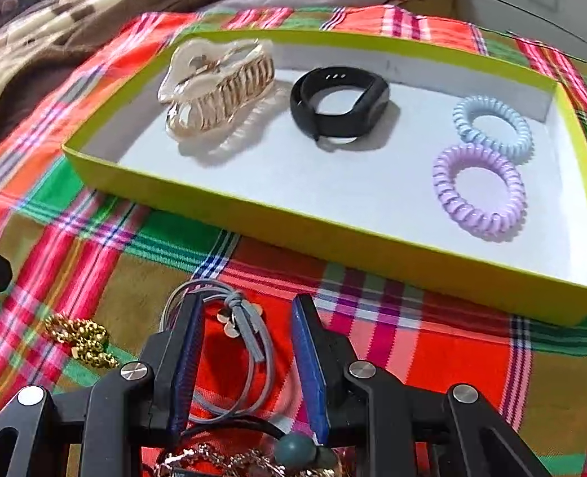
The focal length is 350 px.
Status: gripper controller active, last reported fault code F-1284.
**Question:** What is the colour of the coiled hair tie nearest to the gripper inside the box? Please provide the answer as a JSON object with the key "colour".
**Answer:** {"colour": "purple"}

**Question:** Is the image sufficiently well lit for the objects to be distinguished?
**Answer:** Yes, the scene is well lit and the principal objects are clearly distinguishable.

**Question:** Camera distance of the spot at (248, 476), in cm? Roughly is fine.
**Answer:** 10

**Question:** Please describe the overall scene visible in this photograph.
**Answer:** A box with a yellow-green rim and a white interior rests on a multicoloured plaid cloth, and it holds several hair accessories. Further accessories, including a grey knotted band, lie on the cloth outside the box. The black fingers of a gripper extend into view from the lower edge.

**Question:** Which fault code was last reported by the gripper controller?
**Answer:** The last reported fault code was F-1284.

